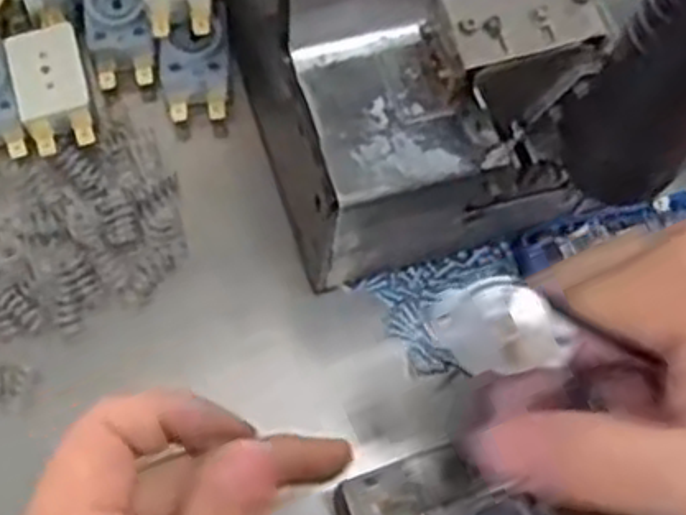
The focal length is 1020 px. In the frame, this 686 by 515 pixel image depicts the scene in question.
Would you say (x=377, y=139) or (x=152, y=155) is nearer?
(x=377, y=139)

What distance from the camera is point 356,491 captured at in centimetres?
32.4

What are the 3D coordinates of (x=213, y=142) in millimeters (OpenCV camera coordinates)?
(-52, -46, 405)

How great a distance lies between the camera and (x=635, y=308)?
26.7cm

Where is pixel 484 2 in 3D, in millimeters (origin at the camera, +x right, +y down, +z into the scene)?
(40, -73, 298)

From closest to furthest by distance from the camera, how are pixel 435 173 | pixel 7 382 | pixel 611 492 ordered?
1. pixel 611 492
2. pixel 435 173
3. pixel 7 382

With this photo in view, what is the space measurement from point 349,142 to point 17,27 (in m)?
0.168

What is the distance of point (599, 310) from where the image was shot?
27.1 cm

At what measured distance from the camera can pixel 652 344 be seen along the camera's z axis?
266 millimetres

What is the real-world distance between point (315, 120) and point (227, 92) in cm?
10.3

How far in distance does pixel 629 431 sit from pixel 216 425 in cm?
10.7

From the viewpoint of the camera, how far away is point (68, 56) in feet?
1.249

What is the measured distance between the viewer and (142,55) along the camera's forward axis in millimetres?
395

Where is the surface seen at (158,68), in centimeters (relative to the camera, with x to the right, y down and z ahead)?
(-7.1, -7.3, 39.0)

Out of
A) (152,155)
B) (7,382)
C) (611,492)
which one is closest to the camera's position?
(611,492)

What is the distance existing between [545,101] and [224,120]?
5.55 inches

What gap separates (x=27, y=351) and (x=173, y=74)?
118 mm

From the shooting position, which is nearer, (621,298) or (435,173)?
(621,298)

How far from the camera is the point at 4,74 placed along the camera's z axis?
378 millimetres

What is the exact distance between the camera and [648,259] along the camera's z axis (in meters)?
0.270

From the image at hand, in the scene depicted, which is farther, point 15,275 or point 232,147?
point 232,147

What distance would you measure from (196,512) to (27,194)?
170mm

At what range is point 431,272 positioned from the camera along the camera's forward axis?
1.236ft
